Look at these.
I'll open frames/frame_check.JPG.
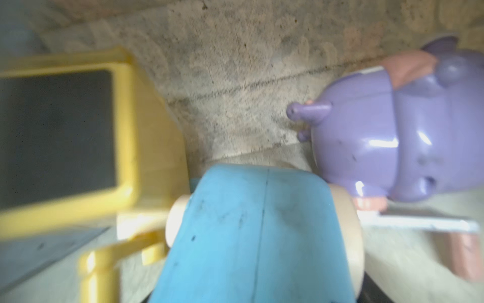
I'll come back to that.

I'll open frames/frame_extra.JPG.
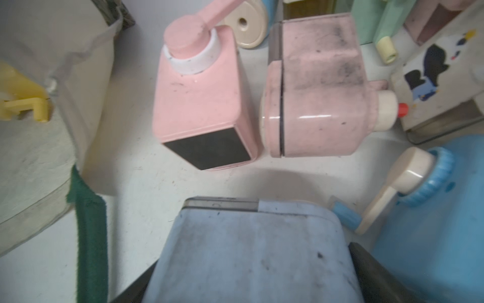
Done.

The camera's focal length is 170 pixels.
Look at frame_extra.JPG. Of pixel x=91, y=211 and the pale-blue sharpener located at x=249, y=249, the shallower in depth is the pale-blue sharpener located at x=249, y=249.
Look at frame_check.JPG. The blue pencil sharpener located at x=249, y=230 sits 2.3 inches from the camera.
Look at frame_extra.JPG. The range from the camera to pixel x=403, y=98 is 5.0 inches.
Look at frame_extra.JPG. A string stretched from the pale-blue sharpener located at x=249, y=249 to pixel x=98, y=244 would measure 5.3 inches.
